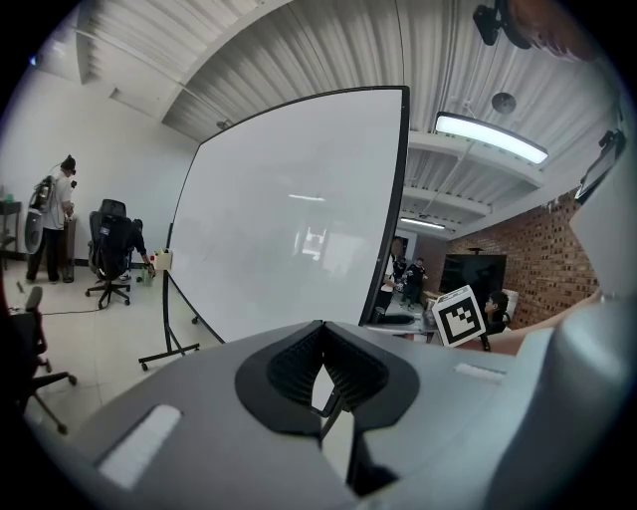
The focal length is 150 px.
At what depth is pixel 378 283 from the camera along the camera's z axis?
0.841 feet

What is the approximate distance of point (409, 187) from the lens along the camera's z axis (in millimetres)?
2642

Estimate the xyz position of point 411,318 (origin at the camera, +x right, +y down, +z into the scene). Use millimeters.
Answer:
(160, 116, 228)

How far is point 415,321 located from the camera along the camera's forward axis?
0.214 metres

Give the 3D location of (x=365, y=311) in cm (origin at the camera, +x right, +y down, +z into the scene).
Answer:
(8.4, 10.9, 26.0)

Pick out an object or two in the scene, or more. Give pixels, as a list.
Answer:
- white board [290, 219]

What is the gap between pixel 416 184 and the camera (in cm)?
249.0

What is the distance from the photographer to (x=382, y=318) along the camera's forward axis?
0.246m

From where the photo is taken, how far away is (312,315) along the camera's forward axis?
299 mm

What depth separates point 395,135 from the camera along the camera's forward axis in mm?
248

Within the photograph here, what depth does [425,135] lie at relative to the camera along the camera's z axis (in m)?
1.264

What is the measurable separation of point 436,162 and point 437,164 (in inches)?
1.96
